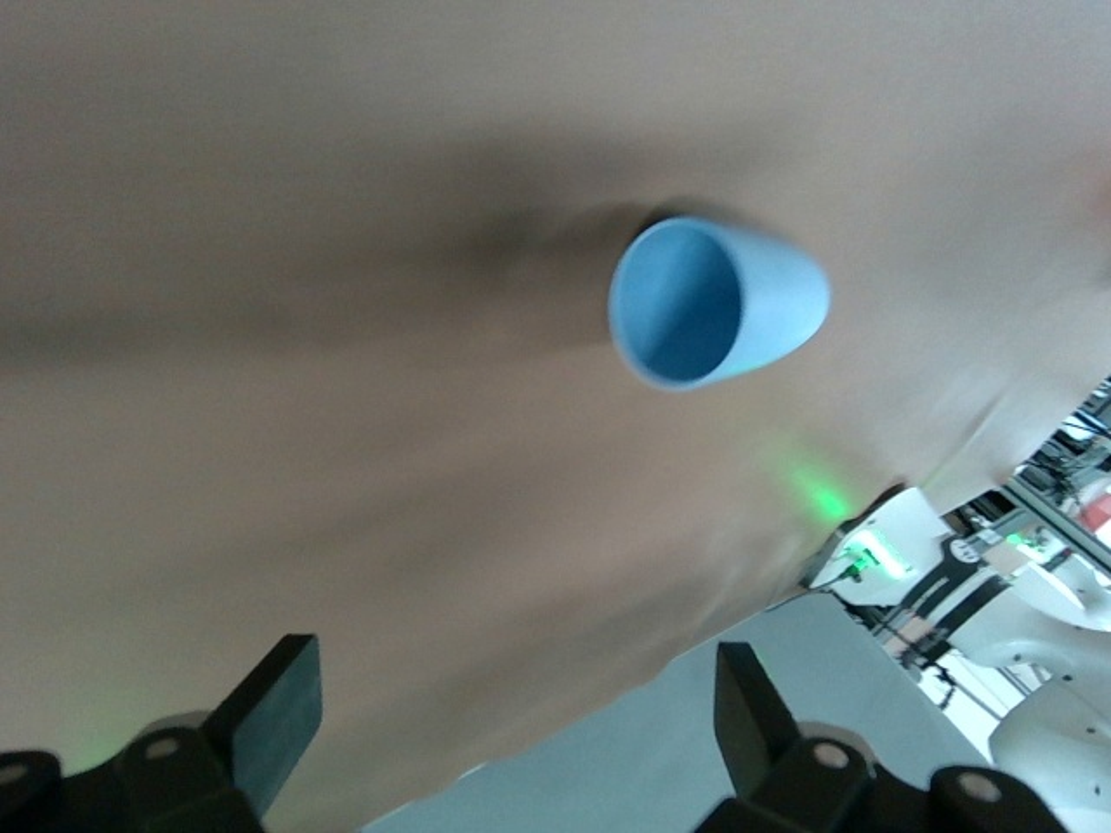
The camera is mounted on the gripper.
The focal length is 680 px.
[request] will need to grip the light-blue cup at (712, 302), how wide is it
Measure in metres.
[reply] Somewhere near 0.079 m.
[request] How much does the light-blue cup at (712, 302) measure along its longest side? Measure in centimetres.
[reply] around 11.2 cm
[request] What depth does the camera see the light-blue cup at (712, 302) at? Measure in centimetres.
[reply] It's roughly 34.6 cm from the lens.
